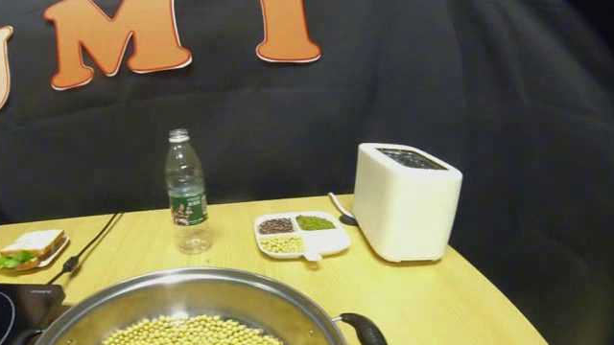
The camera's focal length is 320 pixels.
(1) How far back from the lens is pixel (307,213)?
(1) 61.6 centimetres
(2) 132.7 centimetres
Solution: (1)
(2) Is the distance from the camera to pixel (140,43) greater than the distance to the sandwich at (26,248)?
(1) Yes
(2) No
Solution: (1)
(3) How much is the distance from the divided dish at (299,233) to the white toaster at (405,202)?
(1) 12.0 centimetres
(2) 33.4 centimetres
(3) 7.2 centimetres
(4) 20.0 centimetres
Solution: (4)
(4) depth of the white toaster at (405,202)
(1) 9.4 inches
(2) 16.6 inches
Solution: (2)
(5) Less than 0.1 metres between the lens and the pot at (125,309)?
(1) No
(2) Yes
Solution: (1)
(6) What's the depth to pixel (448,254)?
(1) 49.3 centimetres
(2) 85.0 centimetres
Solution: (1)
